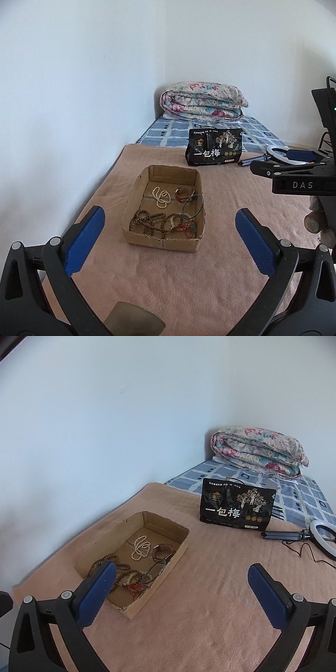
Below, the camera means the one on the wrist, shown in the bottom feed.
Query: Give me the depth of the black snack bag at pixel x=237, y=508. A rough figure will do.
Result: It's roughly 46 centimetres from the lens.
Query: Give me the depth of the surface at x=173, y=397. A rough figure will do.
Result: It's roughly 67 centimetres from the lens.
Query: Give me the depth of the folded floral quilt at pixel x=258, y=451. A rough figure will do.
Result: It's roughly 95 centimetres from the lens.
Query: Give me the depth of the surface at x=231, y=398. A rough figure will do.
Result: It's roughly 123 centimetres from the lens.
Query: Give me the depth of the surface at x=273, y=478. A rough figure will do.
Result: It's roughly 94 centimetres from the lens.
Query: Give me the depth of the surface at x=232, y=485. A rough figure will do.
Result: It's roughly 45 centimetres from the lens.
